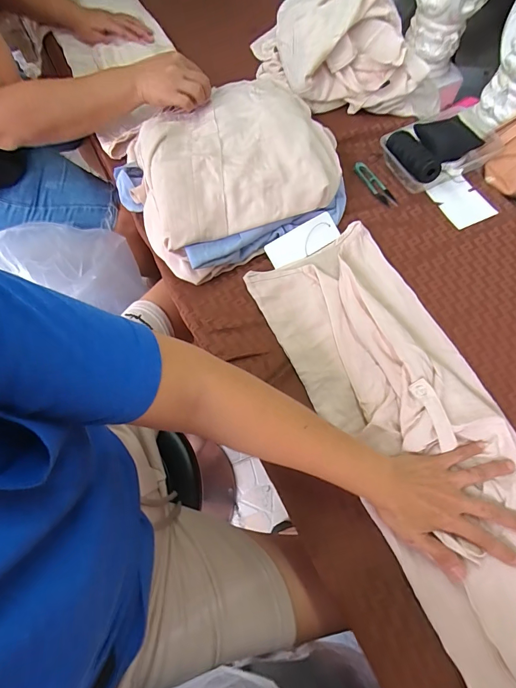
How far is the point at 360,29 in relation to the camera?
1.929 ft

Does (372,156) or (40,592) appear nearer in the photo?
(40,592)

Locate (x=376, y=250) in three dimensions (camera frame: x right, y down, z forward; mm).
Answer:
(180, -142, 542)

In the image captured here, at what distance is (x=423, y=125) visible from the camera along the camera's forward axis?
0.614 m

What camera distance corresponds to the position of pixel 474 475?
0.411 meters

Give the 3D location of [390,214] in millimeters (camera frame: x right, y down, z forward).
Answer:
(215, -211, 579)

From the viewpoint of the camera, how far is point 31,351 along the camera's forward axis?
21.3 centimetres

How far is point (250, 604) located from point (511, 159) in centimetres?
76.7

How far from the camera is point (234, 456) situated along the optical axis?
3.386ft

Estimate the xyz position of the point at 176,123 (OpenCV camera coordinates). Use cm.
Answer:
(-12.9, -35.1, 56.7)

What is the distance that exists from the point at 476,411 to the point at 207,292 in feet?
1.281

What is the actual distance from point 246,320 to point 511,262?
414 millimetres

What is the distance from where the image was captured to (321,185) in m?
0.522

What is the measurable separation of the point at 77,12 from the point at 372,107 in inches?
24.77

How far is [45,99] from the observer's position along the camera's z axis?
540 mm

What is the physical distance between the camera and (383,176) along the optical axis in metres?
0.610

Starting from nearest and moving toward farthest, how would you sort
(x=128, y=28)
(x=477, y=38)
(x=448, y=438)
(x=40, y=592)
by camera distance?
(x=40, y=592) < (x=448, y=438) < (x=128, y=28) < (x=477, y=38)

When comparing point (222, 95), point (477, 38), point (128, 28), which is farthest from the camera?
point (477, 38)

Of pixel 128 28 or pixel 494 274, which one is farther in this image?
pixel 128 28

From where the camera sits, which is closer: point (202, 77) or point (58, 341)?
point (58, 341)

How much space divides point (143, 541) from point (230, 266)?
0.375m

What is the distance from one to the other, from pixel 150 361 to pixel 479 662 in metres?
0.433

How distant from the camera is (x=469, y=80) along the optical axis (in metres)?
0.926
